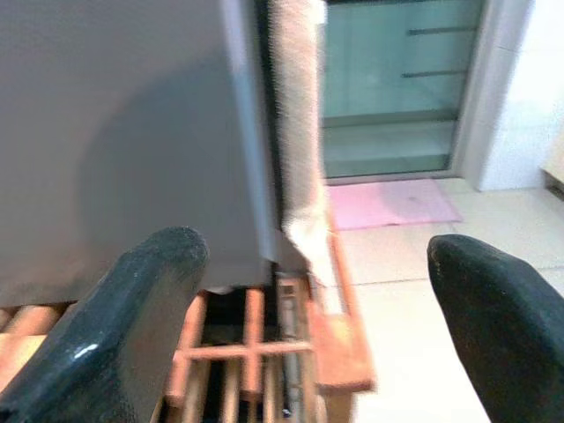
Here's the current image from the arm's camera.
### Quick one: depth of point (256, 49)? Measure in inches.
7.2 inches

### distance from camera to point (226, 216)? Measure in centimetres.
24.5 centimetres

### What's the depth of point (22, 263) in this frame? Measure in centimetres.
26.7 centimetres

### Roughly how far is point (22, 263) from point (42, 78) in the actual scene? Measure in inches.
5.9 inches

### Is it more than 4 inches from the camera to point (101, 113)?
Yes

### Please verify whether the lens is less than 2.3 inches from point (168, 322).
No

